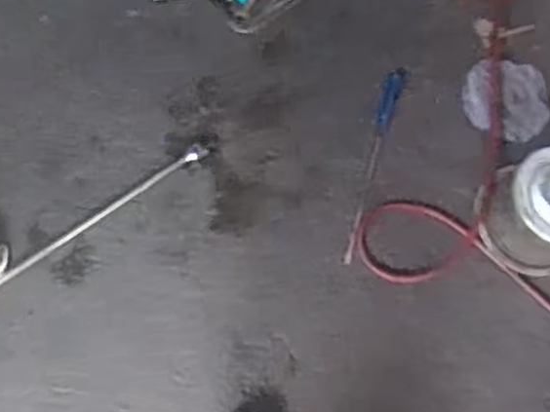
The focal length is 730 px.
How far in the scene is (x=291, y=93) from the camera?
4.697ft

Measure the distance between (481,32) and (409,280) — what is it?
0.53 m

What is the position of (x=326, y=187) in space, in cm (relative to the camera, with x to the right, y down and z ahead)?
(9.3, -3.5, 137.4)

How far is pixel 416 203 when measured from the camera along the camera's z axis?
1363 mm

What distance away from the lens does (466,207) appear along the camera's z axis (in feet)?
4.44

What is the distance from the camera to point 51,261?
1269 mm

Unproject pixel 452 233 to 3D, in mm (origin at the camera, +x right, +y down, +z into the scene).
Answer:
(316, 49, 1334)

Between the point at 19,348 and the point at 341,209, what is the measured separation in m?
0.62

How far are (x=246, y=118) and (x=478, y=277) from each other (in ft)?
1.69

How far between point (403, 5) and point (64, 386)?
0.98 m

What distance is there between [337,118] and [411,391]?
1.702 feet

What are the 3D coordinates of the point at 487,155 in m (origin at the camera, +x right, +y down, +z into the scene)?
(0.395, -0.095, 1.401)

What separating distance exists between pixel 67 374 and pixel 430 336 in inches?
24.65

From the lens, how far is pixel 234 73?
143.2 cm

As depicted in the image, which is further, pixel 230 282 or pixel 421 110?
pixel 421 110

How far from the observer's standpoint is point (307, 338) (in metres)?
1.27

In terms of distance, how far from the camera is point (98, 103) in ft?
4.57

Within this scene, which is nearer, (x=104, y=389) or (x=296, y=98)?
(x=104, y=389)

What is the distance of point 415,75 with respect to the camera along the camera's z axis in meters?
1.45

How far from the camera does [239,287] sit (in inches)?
51.19
